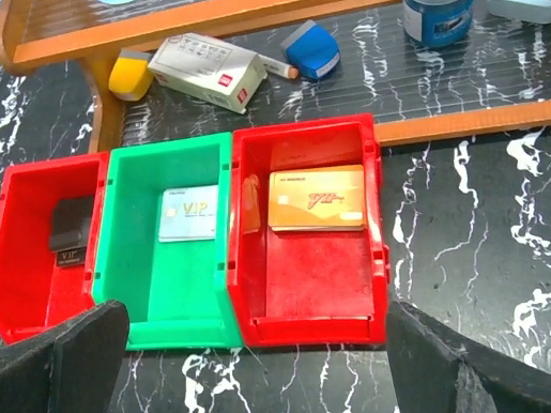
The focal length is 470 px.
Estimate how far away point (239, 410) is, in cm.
40.8
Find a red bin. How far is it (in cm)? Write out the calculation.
Location: (305, 277)
Opposite edges: (305, 122), (309, 343)
Span in pixels = sqrt((309 - 305)**2 + (343 - 122)**2) = 221 px
Actual span ~ 18.4 cm
Distance = focal length * actual span / span in pixels = 470 * 18.4 / 221 = 39.1 cm
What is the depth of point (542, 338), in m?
0.363
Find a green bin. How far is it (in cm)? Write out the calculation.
Location: (164, 277)
Opposite edges: (157, 143), (169, 348)
Span in pixels = sqrt((169 - 157)**2 + (348 - 143)**2) = 205 px
Actual span ~ 18.4 cm
Distance = focal length * actual span / span in pixels = 470 * 18.4 / 205 = 42.2 cm
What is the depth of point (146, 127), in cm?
53.2
